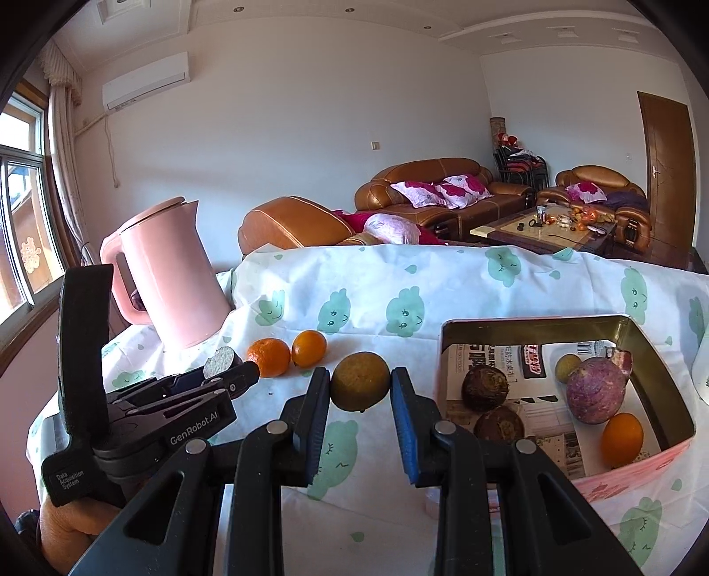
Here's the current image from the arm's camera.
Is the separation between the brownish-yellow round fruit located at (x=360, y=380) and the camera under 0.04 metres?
Nope

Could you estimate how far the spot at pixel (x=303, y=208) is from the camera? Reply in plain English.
From the lens, the spot at pixel (x=303, y=208) is about 1.29 metres away.

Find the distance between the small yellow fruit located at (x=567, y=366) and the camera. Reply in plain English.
The small yellow fruit located at (x=567, y=366) lies at roughly 0.17 metres from the camera.

